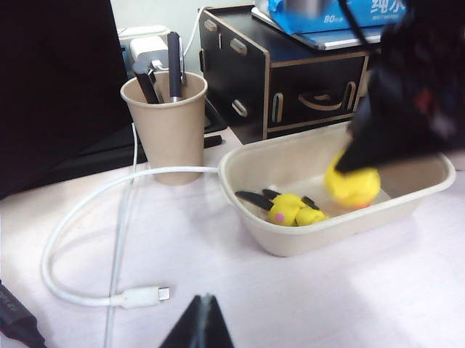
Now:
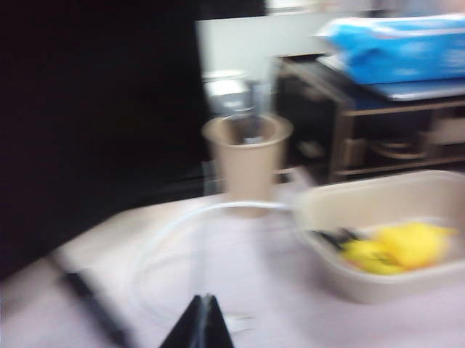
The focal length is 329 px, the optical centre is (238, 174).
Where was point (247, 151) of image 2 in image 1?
[165, 111]
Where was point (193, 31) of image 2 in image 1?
out of view
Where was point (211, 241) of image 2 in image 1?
[137, 211]
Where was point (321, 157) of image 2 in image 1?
[249, 115]
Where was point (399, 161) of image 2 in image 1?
[328, 113]
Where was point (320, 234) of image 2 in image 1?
[245, 193]
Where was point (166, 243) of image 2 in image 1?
[85, 219]
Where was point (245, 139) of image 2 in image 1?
[164, 98]
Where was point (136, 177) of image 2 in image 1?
[35, 148]
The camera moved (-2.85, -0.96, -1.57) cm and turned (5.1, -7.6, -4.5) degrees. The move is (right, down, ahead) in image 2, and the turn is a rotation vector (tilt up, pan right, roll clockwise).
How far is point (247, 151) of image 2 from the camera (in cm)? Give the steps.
Match in image 1: (165, 111)
Lens distortion: small
Without the rotation = (165, 111) rotated by (-5.1, 7.6, 4.5) degrees = (214, 138)
Shift in x = 214 - 247 = -33 px
Pixels from centre = 214 - 238 = -24 px
Depth = (focal length * move right - pixels from centre * move ahead) / shift = (329 * (-2.85) - (-24) * (-1.57)) / (-33) = (-937.65 - 37.68) / (-33) = -975.33 / (-33) = 29.6 cm
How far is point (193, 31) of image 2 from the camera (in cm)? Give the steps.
Match in image 1: out of view, so can't triangulate
Depth: about 27.7 cm
